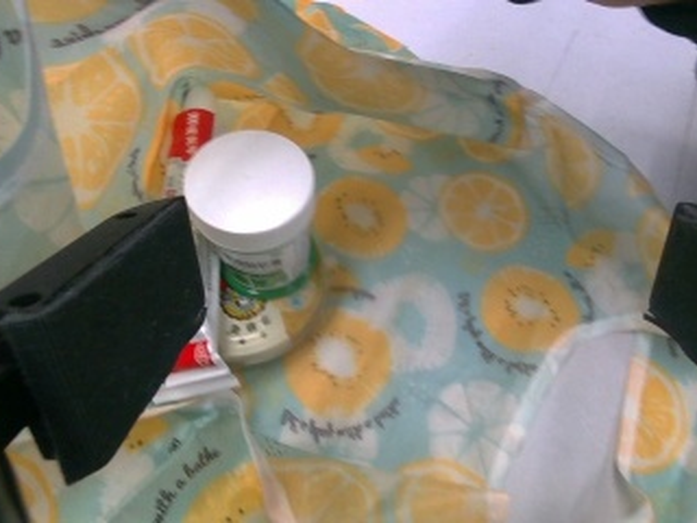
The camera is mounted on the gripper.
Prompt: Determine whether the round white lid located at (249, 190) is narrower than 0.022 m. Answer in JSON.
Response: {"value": false}

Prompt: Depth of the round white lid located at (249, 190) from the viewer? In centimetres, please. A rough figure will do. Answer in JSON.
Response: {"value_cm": 15}

